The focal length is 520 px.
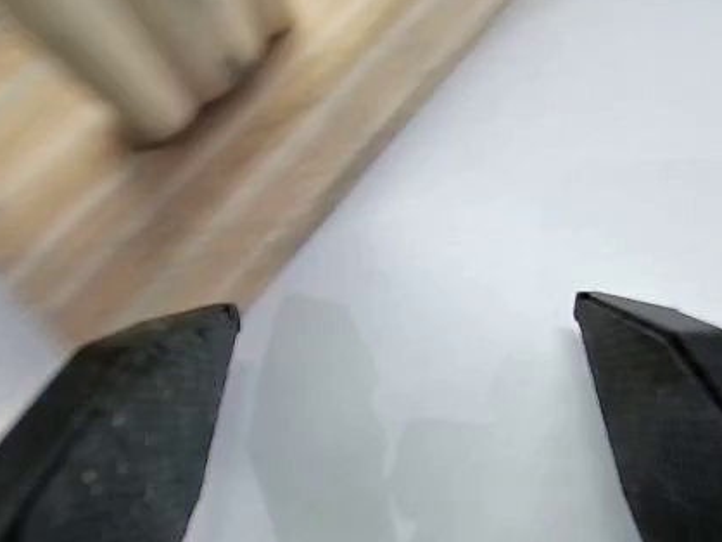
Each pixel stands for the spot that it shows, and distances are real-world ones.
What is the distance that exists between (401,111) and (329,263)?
0.042 metres

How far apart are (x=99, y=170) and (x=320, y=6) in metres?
0.069

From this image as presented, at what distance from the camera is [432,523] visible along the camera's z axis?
0.309ft

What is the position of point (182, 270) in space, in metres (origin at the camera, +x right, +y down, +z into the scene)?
(-0.039, 0.000, 0.113)

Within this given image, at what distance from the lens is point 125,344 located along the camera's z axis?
7.0cm

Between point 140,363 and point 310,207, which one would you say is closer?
point 140,363

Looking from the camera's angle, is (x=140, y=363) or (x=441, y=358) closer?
(x=140, y=363)

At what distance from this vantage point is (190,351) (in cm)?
8.3

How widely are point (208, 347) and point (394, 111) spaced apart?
7.3cm

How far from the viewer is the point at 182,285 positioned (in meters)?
0.112

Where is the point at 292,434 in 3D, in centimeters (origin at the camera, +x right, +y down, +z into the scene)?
(-1.4, 3.3, 10.6)

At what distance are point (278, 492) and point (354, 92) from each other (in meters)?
0.092

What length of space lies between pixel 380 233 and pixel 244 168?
0.035 m

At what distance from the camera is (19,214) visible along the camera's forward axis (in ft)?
0.422

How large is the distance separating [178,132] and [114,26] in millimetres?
30

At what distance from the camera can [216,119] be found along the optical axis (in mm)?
130

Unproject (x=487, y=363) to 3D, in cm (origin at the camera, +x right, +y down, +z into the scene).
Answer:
(2.6, 1.9, 10.5)

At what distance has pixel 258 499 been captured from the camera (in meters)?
0.101

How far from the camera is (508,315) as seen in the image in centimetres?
10.9

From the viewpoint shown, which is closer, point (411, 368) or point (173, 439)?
point (173, 439)

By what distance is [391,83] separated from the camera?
0.129m
